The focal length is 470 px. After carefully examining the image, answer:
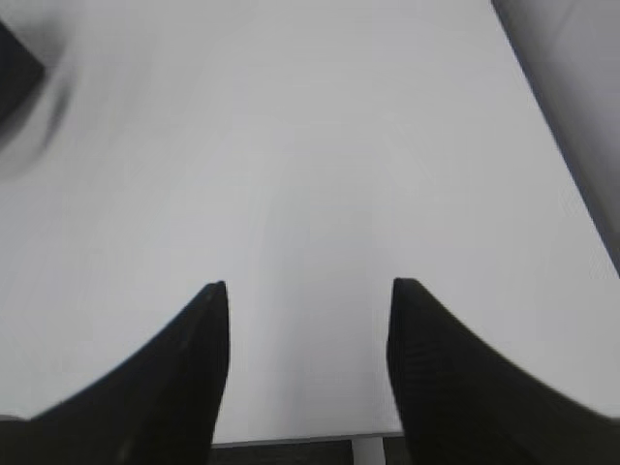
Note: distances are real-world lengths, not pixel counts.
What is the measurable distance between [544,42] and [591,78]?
0.11 meters

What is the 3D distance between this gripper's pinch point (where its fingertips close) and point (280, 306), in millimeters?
242

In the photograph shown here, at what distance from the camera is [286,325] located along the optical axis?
35.0 centimetres

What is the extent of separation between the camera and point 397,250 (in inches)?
15.25

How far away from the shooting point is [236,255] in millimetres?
383

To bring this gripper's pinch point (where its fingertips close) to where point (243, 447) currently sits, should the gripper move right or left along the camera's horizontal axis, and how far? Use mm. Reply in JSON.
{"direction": "left", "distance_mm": 44}

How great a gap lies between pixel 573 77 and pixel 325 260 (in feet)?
1.29

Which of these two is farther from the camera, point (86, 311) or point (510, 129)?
point (510, 129)

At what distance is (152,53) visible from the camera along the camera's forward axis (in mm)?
527

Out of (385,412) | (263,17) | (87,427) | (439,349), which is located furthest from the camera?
(263,17)

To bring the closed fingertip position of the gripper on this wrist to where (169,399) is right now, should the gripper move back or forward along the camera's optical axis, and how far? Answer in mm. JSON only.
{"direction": "back", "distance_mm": 48}

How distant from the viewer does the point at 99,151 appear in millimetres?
445

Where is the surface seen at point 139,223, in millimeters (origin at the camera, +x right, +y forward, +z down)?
(-145, 400, 7)

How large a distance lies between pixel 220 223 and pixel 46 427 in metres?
0.34

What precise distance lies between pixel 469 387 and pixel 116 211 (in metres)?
0.38

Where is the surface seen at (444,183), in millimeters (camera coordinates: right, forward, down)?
(119, 428, -28)

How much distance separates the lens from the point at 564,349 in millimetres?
342

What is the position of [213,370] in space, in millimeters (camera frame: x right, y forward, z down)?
(-21, 104, 34)

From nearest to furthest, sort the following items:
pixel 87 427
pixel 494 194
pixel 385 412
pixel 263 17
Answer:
pixel 87 427 → pixel 385 412 → pixel 494 194 → pixel 263 17

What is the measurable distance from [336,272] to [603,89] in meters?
0.37

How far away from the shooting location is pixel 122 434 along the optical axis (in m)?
0.06

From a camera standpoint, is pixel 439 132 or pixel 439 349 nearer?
pixel 439 349

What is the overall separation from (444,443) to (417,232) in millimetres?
324

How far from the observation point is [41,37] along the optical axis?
0.54 metres

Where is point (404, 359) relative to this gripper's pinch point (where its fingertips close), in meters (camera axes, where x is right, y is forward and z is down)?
(0.022, -0.016, 0.007)

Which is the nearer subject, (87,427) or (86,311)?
(87,427)

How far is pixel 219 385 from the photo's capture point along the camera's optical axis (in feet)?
0.36
